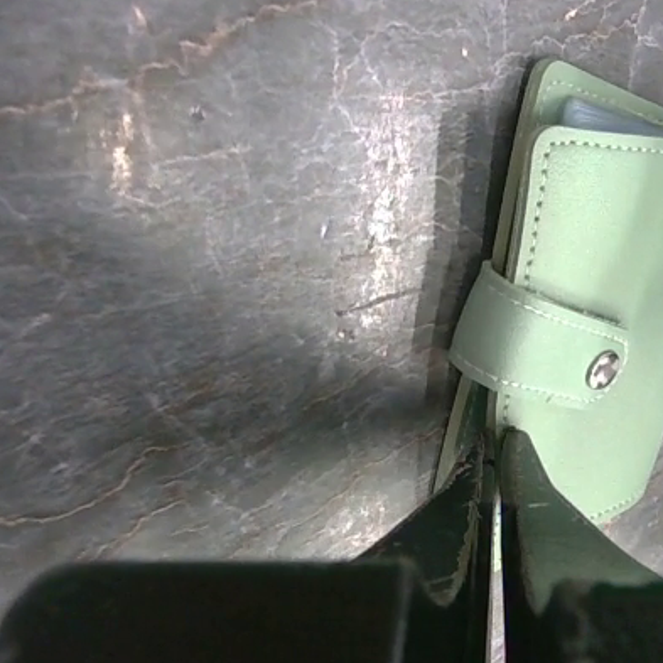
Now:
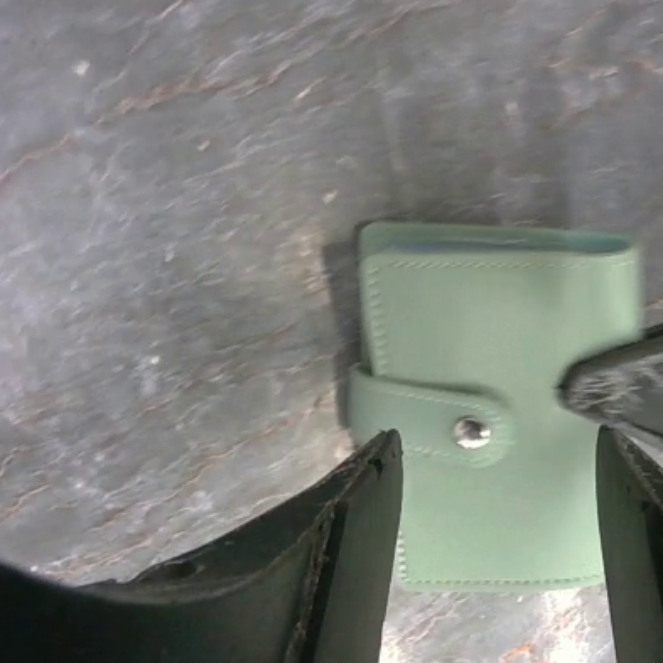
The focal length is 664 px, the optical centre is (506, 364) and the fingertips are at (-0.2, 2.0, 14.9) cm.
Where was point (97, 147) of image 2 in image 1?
[353, 17]
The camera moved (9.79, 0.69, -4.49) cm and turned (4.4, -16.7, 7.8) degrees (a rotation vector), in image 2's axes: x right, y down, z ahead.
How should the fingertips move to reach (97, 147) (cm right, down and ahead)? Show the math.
In image 1: (353, 17)
Lens distortion: small
Without the rotation = (353, 17) rotated by (-4.4, 16.7, -7.8) degrees = (511, 99)
Shift in x = 511 - 97 = 414 px
Pixels from centre = 511 - 506 = 5 px
Depth = (focal length · move right - pixels from centre · move ahead) / shift = (664 · 9.79 - 5 · (-4.49)) / 414 = (6500.56 - (-22.45)) / 414 = 6523.01 / 414 = 15.8 cm
Right of the camera = (x - centre x) · depth / focal length = (97 - 506) · 15.8 / 664 = -9.7 cm
Down from the camera = (y - centre y) · depth / focal length = (147 - 364) · 15.8 / 664 = -5.2 cm
From the fingertips = (right, down, depth) - fingertips = (-9.7, -5.2, 15.8) - (-0.2, 2.0, 14.9) = (-9.5, -7.2, 0.9) cm
Between the fingers? no
